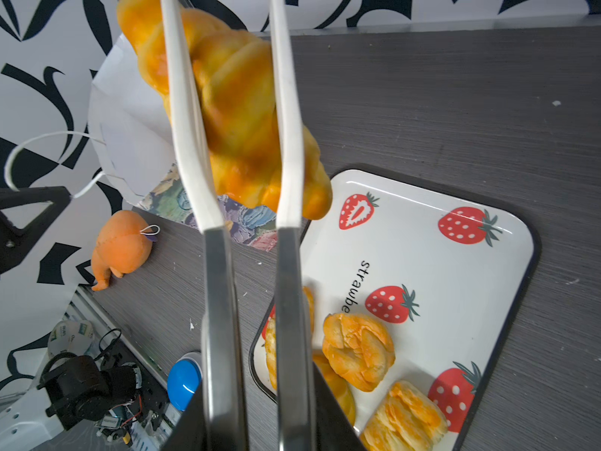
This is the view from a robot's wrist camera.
### Looking at this photo, what's the depth of point (121,323)? In inches, please. Reply in plain English.
Its depth is about 20.4 in.

### quick check: point (60,135) or point (557,272) closer to cam? Reply in plain English.
Looks like point (557,272).

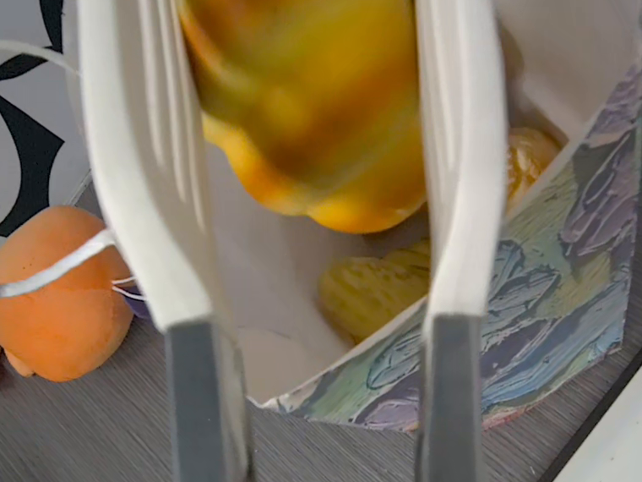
### Looking at this photo, what's the depth of point (622,441)? In inches, please. Reply in plain English.
Its depth is about 12.6 in.

### quick check: point (467,188) or point (111,294) closer to cam? Reply in plain English.
Looks like point (467,188).

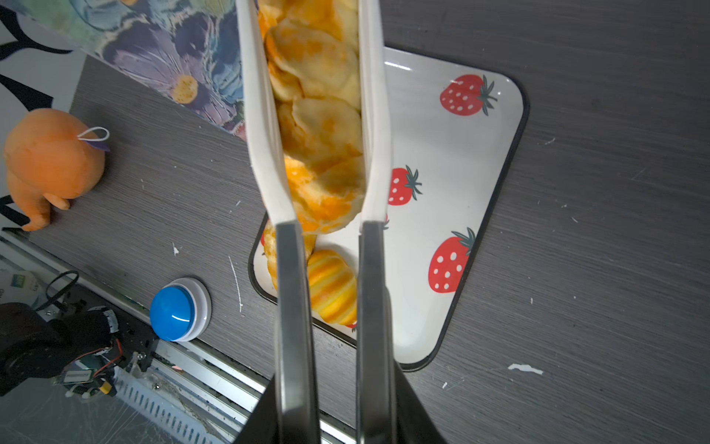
### Looking at this photo, what's the depth of point (606,165)? In inches, please. Reply in plain English.
Its depth is about 10.9 in.

### quick check: point (581,239) or point (67,217) closer to cam? Reply in plain English.
Looks like point (581,239).

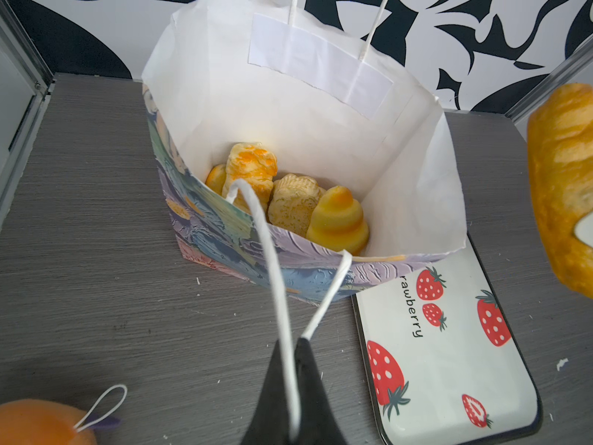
### Looking at this photo, what's the depth of point (325,50)? In inches, please. Reply in plain English.
Its depth is about 8.4 in.

### quick check: point (23,261) or point (199,19) closer to cam? Reply in plain English.
Looks like point (199,19).

